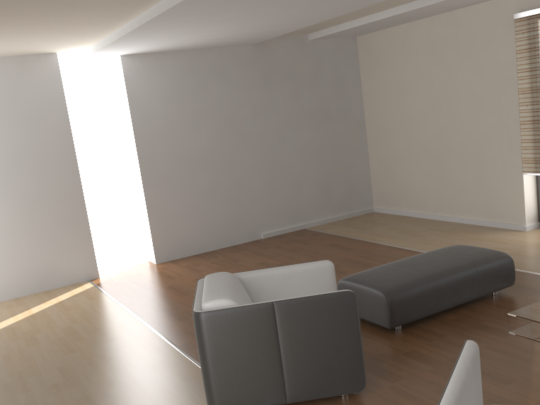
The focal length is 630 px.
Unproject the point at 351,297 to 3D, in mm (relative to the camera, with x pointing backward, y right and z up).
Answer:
(-3446, 450, -523)

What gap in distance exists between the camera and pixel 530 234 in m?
6.74

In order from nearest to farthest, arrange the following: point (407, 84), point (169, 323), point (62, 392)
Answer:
point (62, 392) → point (169, 323) → point (407, 84)

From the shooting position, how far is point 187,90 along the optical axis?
7777mm

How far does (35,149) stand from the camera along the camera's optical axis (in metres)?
6.97

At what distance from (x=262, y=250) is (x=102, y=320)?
2.51 meters

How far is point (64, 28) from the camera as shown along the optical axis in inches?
217

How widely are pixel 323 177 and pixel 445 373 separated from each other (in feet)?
17.3

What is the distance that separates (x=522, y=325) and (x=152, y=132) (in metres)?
5.13

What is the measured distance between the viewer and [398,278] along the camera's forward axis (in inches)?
181

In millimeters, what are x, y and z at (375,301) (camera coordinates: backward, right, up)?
(-4490, 760, -712)

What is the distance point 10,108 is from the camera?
6.83 m

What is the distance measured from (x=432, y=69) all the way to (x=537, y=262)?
3.01 m

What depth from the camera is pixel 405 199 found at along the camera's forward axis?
862 cm

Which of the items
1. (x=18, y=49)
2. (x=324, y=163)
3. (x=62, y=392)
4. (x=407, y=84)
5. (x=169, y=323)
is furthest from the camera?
(x=324, y=163)

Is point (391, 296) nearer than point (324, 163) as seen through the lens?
Yes

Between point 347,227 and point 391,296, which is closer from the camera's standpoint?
point 391,296

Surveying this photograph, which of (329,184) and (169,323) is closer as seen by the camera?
(169,323)

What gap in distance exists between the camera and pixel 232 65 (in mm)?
8036

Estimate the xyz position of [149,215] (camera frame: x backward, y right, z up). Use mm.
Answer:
(-7645, -1462, -161)

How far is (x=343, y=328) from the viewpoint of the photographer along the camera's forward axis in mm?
3461

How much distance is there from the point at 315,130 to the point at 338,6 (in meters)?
3.05

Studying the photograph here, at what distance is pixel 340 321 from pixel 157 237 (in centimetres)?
461
